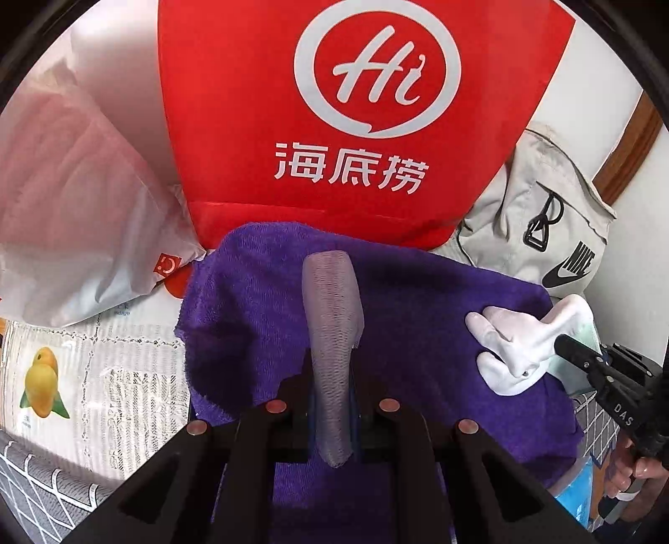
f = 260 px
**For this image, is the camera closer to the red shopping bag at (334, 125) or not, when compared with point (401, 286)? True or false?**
True

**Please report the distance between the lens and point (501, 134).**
About 118 millimetres

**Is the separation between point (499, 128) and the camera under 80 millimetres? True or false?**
False

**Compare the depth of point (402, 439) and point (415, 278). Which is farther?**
Point (415, 278)

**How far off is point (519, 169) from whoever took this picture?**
About 173 millimetres

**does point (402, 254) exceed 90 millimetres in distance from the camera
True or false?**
True

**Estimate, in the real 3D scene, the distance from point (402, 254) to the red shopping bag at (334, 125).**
About 111 millimetres

